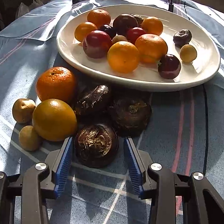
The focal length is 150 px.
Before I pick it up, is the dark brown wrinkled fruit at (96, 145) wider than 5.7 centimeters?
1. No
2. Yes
1.
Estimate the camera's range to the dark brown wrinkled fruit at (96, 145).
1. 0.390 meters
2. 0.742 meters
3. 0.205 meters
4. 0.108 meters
4.
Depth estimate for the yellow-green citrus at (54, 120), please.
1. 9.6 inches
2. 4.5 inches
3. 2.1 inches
2.
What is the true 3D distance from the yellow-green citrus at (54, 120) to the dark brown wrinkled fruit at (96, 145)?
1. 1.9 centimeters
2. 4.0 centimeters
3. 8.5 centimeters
2.
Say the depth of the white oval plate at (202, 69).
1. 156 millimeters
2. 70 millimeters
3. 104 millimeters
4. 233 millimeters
1.
